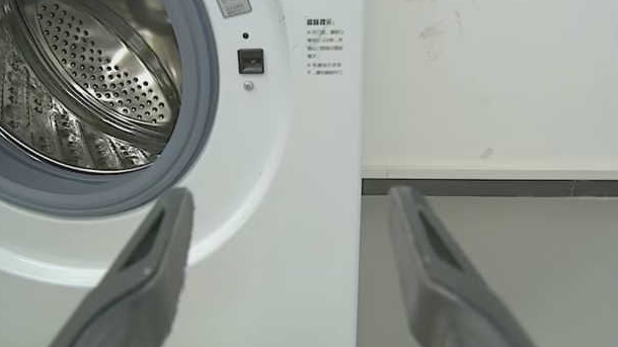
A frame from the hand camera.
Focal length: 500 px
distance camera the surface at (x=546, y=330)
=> 801 mm
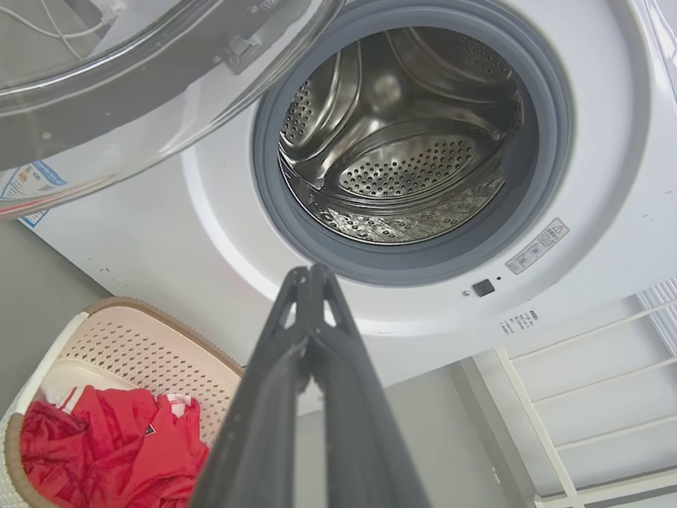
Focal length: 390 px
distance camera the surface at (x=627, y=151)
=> 407 mm
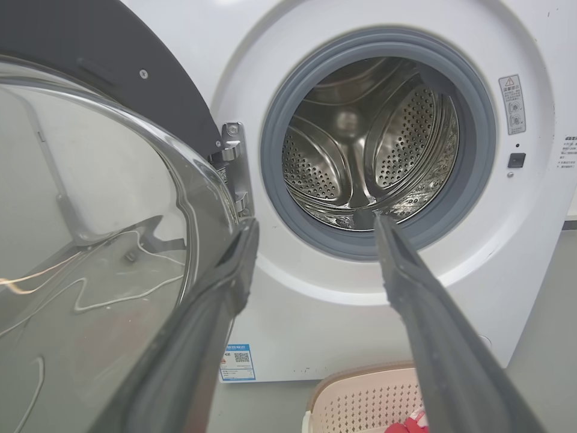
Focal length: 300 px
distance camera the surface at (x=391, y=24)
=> 338 mm
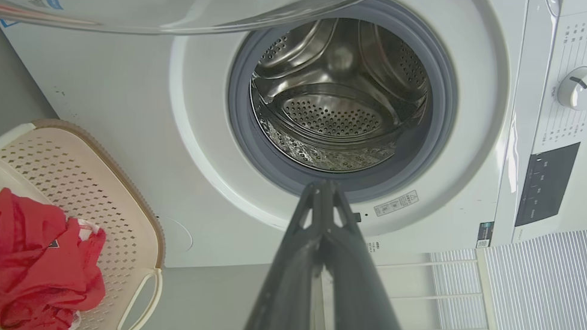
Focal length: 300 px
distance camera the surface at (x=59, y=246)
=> 443 mm
